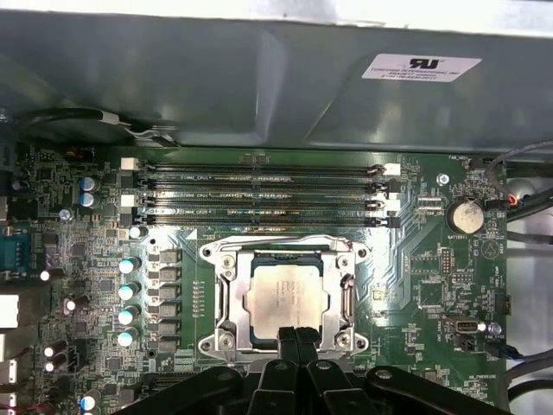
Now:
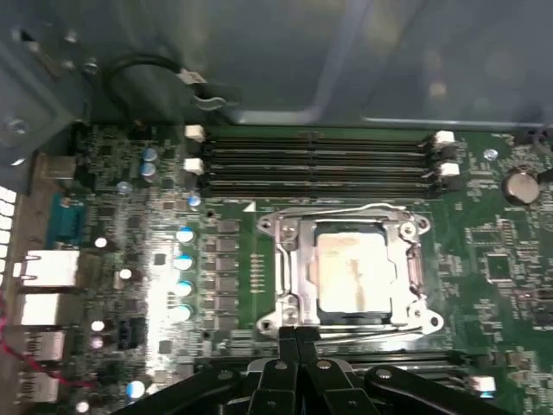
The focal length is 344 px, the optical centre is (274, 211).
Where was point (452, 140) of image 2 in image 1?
[399, 173]
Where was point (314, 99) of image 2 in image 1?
[255, 131]
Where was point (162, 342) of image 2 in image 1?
[110, 360]
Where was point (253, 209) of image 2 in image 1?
[195, 237]
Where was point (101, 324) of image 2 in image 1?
[51, 350]
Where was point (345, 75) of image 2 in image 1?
[279, 121]
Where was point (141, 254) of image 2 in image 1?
[87, 280]
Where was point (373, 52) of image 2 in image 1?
[302, 110]
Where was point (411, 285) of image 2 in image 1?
[342, 314]
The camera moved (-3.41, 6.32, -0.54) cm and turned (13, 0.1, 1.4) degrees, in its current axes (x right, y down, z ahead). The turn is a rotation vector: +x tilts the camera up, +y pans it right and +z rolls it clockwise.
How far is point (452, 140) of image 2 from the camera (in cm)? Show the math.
In image 1: (399, 173)
Lens distortion: small
Corrected for the turn = (399, 173) rotated by (-13, -0.1, -1.4) degrees = (398, 248)
Shift in y = 248 - 140 = 108 px
Pixels from centre = 248 - 211 = 37 px
Depth = (focal length * move down - pixels from centre * move ahead) / shift = (344 * 6.32 - 37 * (-0.54)) / 108 = (2174.08 - (-19.98)) / 108 = 2194.06 / 108 = 20.3 cm
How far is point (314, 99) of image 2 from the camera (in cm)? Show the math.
In image 1: (255, 131)
Lens distortion: small
Corrected for the turn = (255, 131) rotated by (-13, -0.1, -1.4) degrees = (254, 211)
Shift in y = 211 - 99 = 112 px
Pixels from centre = 211 - 211 = 0 px
Depth = (focal length * move down - pixels from centre * move ahead) / shift = (344 * 6.32 - 0 * (-0.54)) / 112 = (2174.08 - 0) / 112 = 2174.08 / 112 = 19.4 cm
